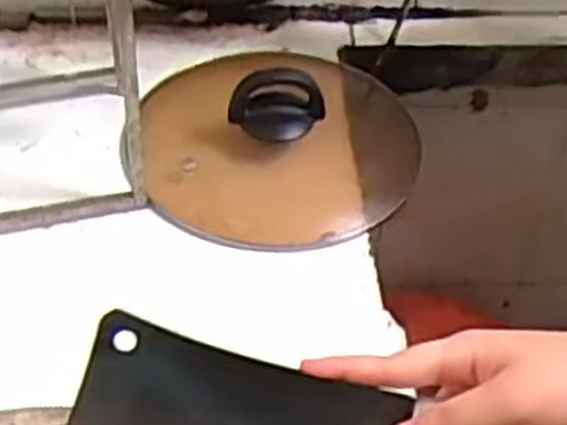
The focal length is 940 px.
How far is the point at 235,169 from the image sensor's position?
29.87 inches

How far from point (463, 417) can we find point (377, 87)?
513 millimetres

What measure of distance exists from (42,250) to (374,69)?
377mm

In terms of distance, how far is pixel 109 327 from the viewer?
449 millimetres

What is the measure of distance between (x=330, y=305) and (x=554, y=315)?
0.70 m

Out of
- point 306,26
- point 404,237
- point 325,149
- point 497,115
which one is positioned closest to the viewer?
point 325,149

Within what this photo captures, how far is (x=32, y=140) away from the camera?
0.79 metres

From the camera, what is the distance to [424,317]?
114.6 cm

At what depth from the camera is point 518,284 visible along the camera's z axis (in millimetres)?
1261

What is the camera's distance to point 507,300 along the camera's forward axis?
1272 millimetres

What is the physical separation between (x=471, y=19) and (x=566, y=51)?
101mm

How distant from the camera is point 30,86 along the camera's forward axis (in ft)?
2.72

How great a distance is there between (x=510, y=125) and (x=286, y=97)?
416 millimetres

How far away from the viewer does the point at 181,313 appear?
2.318ft

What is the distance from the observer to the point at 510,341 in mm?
426

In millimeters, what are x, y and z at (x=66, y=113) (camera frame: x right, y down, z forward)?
(-186, -85, 814)

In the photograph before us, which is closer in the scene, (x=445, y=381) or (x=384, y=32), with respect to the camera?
(x=445, y=381)

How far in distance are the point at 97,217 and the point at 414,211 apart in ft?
1.78

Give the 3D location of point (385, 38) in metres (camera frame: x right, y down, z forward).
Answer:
(0.102, -0.173, 0.944)

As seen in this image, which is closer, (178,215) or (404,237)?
(178,215)

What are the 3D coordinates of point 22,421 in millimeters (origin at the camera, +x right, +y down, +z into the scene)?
(-154, 123, 552)

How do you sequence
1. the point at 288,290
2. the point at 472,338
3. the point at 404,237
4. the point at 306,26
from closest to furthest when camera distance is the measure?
1. the point at 472,338
2. the point at 288,290
3. the point at 306,26
4. the point at 404,237

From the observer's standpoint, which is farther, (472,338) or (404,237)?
(404,237)
